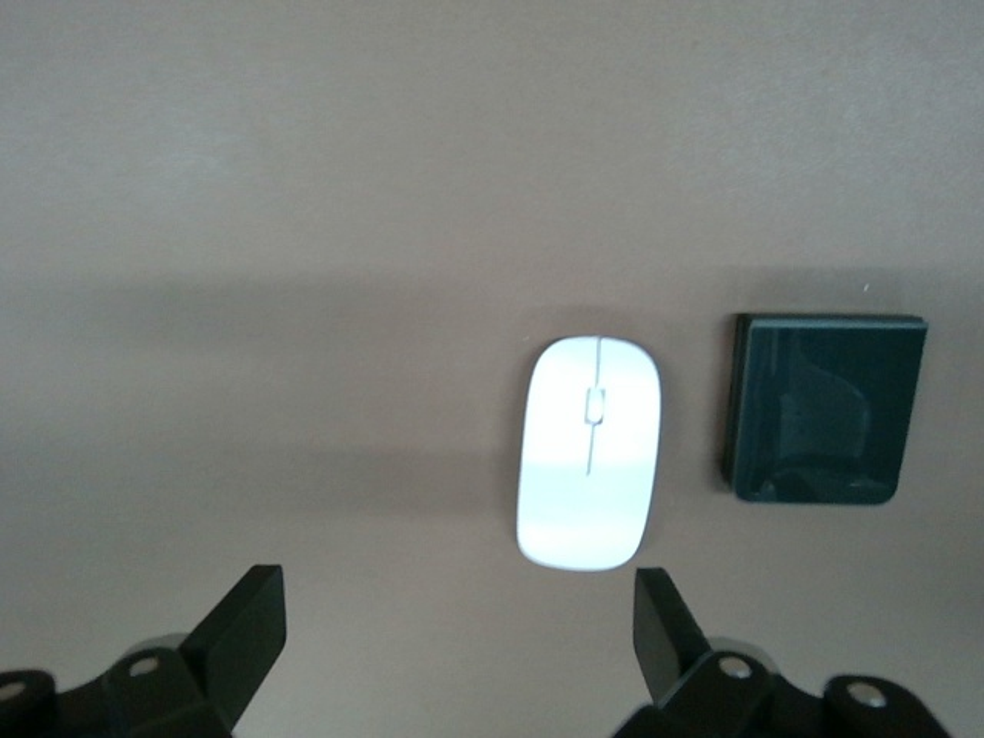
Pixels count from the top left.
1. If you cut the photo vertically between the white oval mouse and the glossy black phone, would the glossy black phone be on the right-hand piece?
yes
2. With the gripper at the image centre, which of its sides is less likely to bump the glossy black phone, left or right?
left
